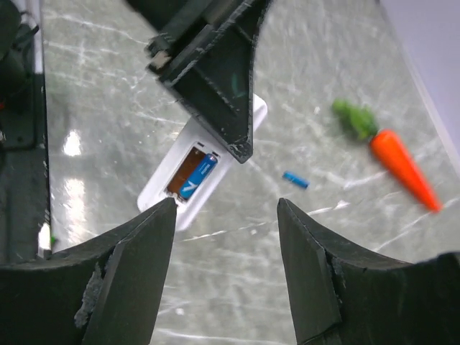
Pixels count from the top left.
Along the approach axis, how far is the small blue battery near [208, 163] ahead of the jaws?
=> ~6.8 centimeters
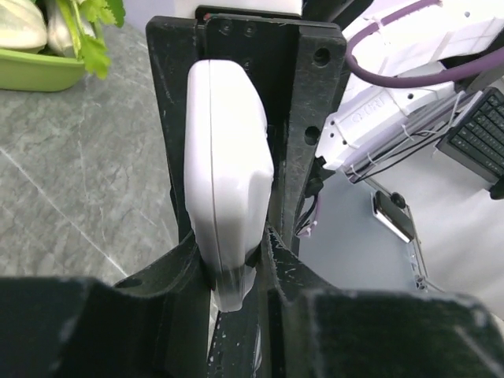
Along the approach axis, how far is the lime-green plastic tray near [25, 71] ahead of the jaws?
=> ~25.9 centimeters
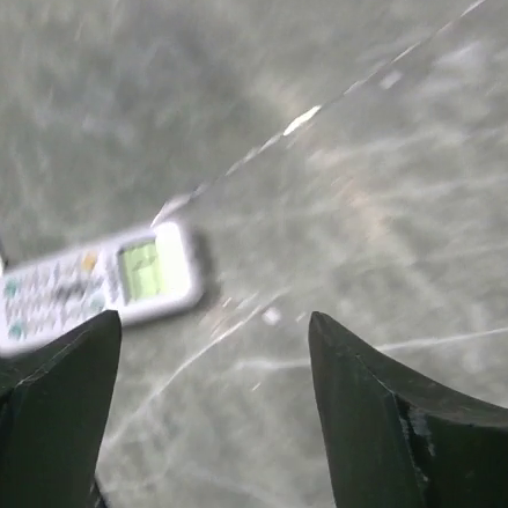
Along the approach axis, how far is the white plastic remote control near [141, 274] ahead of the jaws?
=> ~7.2 centimeters
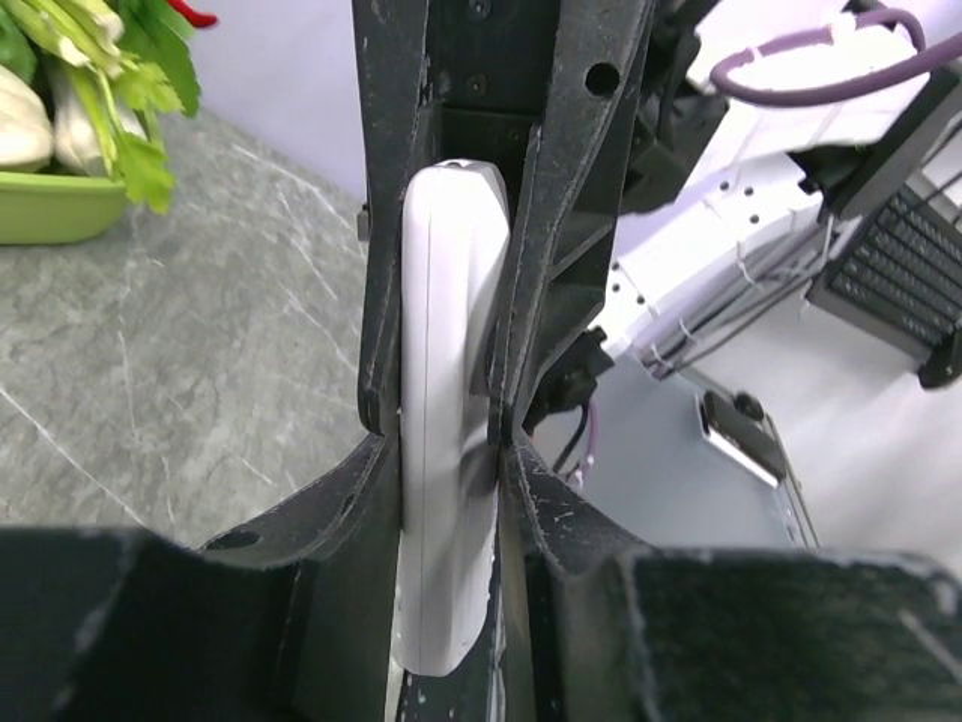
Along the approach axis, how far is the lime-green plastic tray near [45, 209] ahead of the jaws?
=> ~23.9 centimeters
